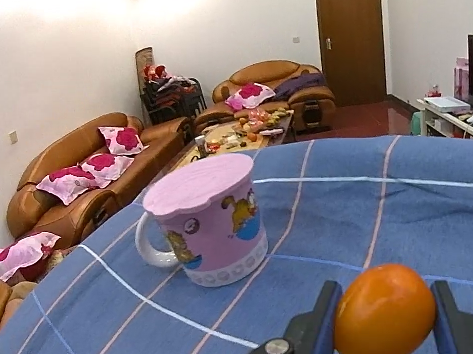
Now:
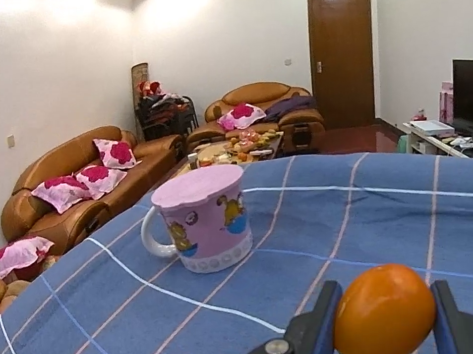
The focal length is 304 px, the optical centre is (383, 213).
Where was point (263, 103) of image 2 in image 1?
[272, 81]
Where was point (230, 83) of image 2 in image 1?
[237, 63]
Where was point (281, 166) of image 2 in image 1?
[297, 152]
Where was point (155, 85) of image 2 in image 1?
[161, 69]
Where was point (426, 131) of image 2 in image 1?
[441, 108]
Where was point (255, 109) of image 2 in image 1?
[263, 88]
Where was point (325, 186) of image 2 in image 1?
[352, 177]
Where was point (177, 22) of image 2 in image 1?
[180, 5]
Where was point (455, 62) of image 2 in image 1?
[471, 37]
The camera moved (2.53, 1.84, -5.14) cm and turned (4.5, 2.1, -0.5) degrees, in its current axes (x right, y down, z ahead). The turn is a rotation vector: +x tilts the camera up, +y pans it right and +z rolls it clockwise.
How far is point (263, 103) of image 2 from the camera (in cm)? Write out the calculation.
Match in image 1: (272, 81)
Lens distortion: too large to triangulate
Estimated depth: about 336.8 cm
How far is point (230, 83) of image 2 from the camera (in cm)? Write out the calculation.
Match in image 1: (237, 63)
Lens distortion: too large to triangulate
Estimated depth: about 346.8 cm
